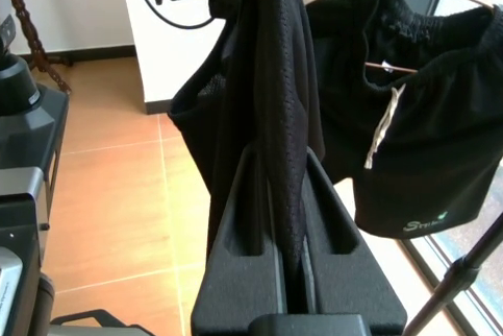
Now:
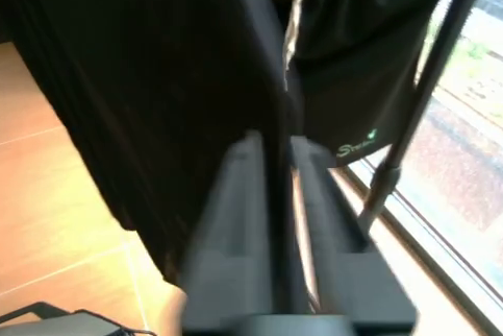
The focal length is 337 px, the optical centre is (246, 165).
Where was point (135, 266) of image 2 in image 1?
[183, 290]
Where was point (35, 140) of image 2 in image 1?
[110, 153]
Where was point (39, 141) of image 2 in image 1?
[112, 154]
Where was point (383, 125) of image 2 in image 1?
[455, 210]
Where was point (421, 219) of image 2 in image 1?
[473, 298]
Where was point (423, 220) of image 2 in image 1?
[475, 300]
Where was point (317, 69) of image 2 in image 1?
[401, 154]
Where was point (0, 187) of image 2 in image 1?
[74, 192]
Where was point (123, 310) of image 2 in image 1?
[167, 330]
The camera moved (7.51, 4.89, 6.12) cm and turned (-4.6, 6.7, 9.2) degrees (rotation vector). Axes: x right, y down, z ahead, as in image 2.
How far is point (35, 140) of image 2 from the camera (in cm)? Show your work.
Same point in image 1: (110, 153)
Lens distortion: small
With the camera's turn undone = (110, 153) rotated by (4.6, -6.7, -9.2) degrees = (59, 151)
Shift in x = 59 - 35 = 24 px
Pixels from centre = 59 - 246 = -187 px
Depth = (focal length × move right - pixels from centre × move ahead) / shift = (337 × 7.51 - (-187) × 6.12) / 24 = (2530.87 - (-1144.44)) / 24 = 3675.31 / 24 = 153.1 cm
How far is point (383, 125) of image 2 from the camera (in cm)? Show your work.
Same point in image 1: (455, 210)
Lens distortion: small
With the camera's turn undone = (455, 210) rotated by (4.6, -6.7, -9.2) degrees = (405, 152)
Shift in y = 152 - 125 = 27 px
Pixels from centre = 152 - 165 = -13 px
Depth = (focal length × move down - pixels from centre × move ahead) / shift = (337 × 4.89 - (-13) × 6.12) / 27 = (1647.93 - (-79.56)) / 27 = 1727.49 / 27 = 64.0 cm
